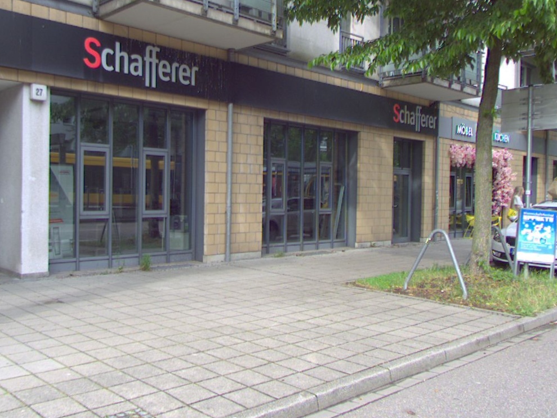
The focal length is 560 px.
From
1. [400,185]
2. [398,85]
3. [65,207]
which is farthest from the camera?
[400,185]

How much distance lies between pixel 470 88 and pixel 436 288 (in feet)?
30.2

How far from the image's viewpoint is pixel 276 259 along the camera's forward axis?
11.7 m

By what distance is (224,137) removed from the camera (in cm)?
1133

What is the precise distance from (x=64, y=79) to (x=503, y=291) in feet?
24.2

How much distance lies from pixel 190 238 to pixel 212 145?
1.87m

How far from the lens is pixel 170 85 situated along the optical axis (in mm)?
10053

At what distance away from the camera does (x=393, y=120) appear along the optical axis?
15.8 metres

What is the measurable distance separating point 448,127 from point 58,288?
552 inches

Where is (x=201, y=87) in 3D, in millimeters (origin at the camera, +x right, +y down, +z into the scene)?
(-1470, -2239, 10531)

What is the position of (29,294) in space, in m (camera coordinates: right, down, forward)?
(-3.32, 1.11, 7.09)

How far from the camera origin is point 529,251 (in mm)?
10269

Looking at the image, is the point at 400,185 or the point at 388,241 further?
the point at 400,185

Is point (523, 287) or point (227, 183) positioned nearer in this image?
point (523, 287)

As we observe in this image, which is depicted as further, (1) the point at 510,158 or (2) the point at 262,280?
(1) the point at 510,158

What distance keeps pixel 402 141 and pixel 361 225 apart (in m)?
3.53

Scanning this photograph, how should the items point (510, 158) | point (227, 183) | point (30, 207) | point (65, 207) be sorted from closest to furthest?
point (30, 207) → point (65, 207) → point (227, 183) → point (510, 158)

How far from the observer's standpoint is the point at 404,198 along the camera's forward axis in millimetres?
18872

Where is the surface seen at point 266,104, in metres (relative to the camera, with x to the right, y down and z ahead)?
(-0.29, -2.16, 12.07)

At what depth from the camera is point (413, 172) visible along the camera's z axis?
17743 mm

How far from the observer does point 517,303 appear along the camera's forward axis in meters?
8.21

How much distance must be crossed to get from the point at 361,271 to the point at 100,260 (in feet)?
15.7

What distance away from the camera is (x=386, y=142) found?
15867 mm
